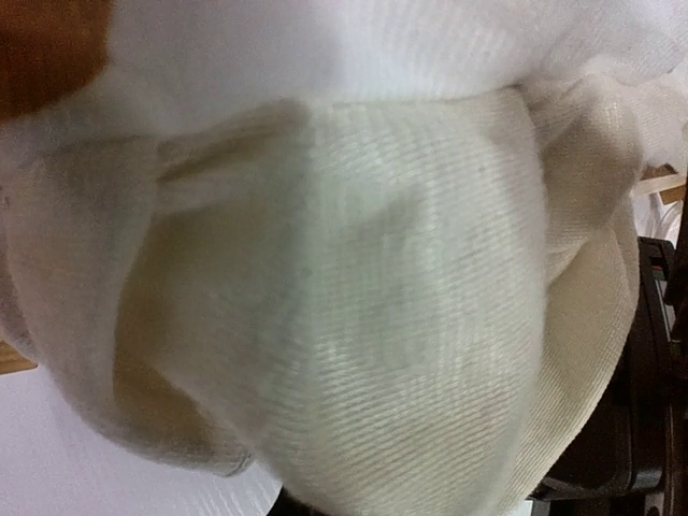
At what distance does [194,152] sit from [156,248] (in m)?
0.018

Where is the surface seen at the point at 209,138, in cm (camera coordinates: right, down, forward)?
(-2.1, -1.9, 5.7)

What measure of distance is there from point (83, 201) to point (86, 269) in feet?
0.042

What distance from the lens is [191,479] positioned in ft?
0.419

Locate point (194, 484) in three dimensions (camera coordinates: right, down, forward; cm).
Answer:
(-6.0, 10.0, 12.7)

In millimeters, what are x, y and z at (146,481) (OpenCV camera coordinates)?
(-81, 99, 123)

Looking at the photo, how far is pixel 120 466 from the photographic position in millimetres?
121

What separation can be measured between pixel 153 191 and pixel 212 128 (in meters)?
0.015

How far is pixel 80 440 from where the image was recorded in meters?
0.119

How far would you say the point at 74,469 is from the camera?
0.115 meters

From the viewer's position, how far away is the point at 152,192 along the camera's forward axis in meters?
0.058

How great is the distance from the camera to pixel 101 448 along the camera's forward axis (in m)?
0.121

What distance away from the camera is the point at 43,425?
0.115 metres

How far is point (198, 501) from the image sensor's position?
0.413 ft

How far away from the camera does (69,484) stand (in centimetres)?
11.2
